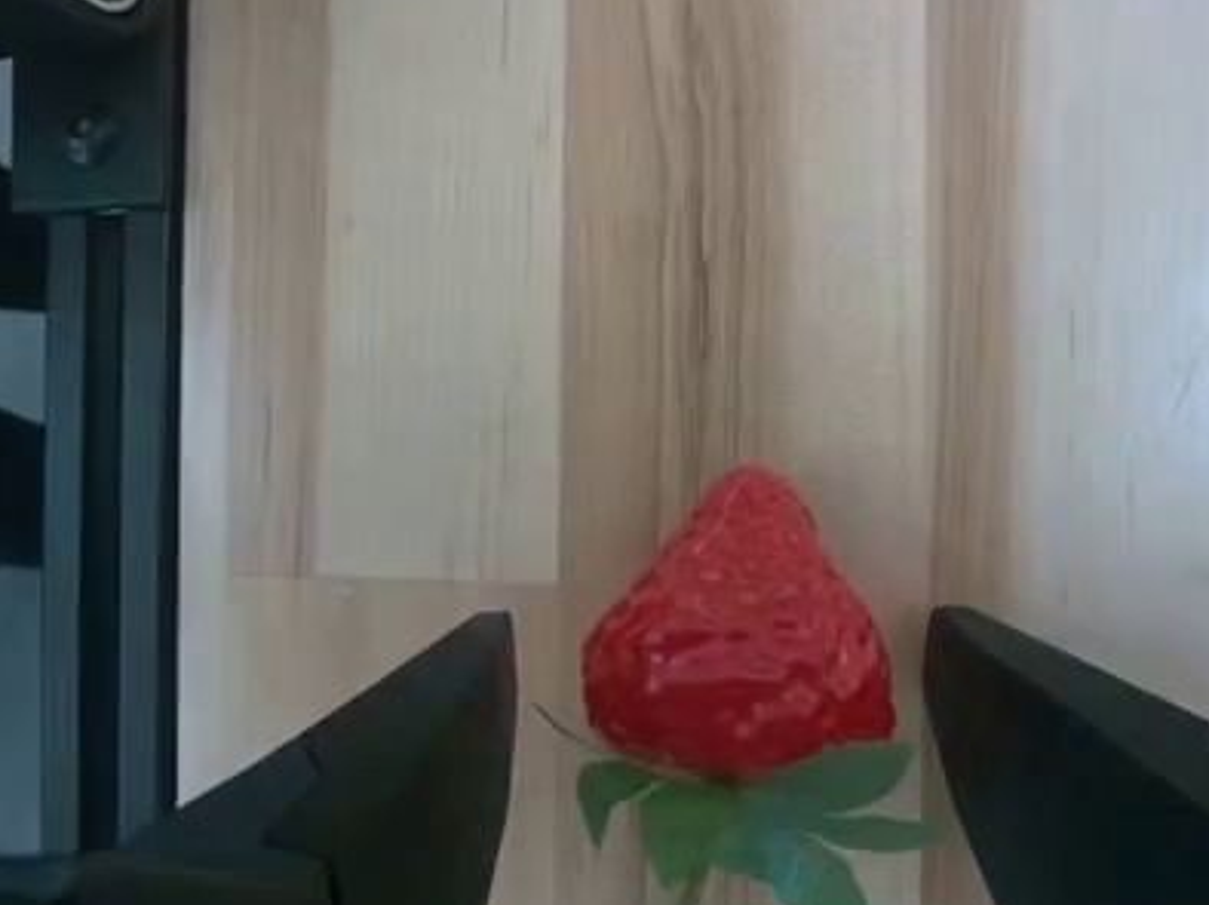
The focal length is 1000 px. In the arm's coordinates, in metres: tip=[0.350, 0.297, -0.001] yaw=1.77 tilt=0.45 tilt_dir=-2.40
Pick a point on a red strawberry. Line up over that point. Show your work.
Red strawberry: pixel (737, 670)
Going straight down, the gripper lands at: (726, 647)
Offset right in the picture ≈ 0.004 m
Offset up in the picture ≈ 0.000 m
Picture right, in the arm's axes = (cos(yaw), sin(yaw)) = (cos(1.77), sin(1.77)) = (-0.198, 0.980)
Picture up, in the arm's axes = (-sin(yaw), cos(yaw)) = (-0.980, -0.198)
Move = offset right · picture right + offset up · picture up = 0.004 · (-0.198, 0.980) + 0.000 · (-0.980, -0.198) = (-0.001, 0.004) m
New position = tip + move = (0.350, 0.297) + (-0.001, 0.004) = (0.349, 0.301) m
Length of the move = √((-0.001)² + 0.004²) = 0.004 m
Already lined up (within 0.02 m)? 0.004 < 0.02, so yes
